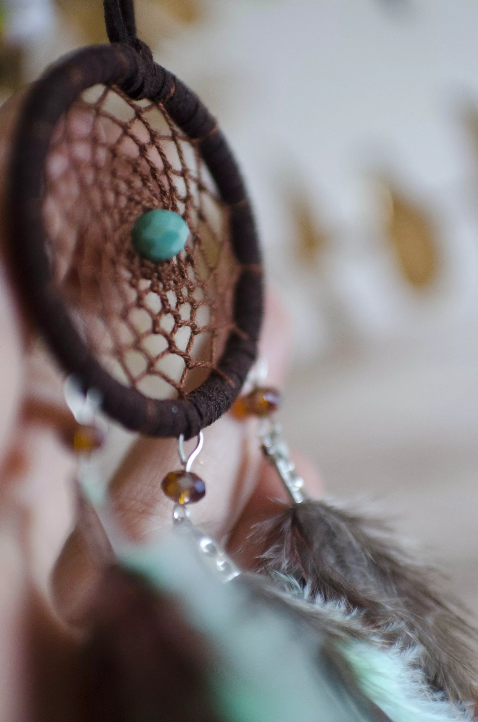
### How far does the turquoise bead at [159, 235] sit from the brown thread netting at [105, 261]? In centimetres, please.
0.9 cm

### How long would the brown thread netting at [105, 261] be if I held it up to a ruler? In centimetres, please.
4.6 cm

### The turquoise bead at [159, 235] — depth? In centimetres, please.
10.9 cm

